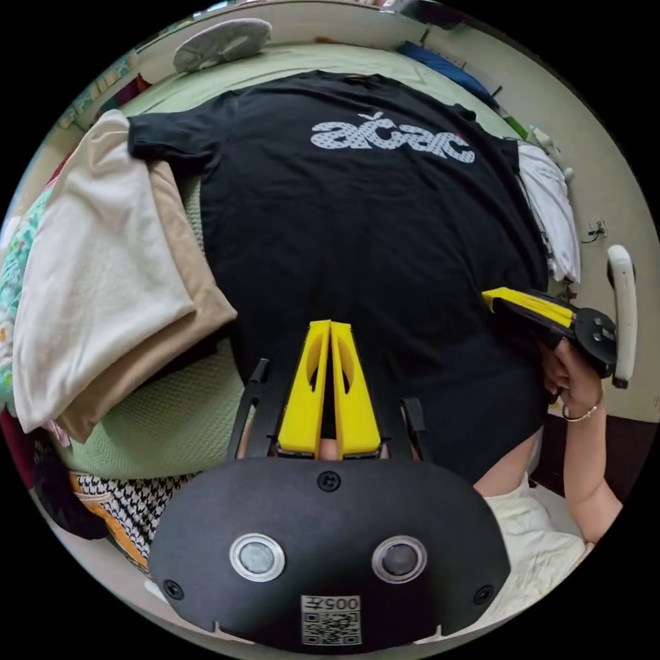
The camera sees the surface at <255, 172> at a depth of 17.1 cm.
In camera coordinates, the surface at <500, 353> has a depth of 21.2 cm.
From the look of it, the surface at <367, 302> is 19.4 cm from the camera.
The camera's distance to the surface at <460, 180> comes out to 21.0 cm.
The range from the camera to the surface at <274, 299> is 18.3 cm.
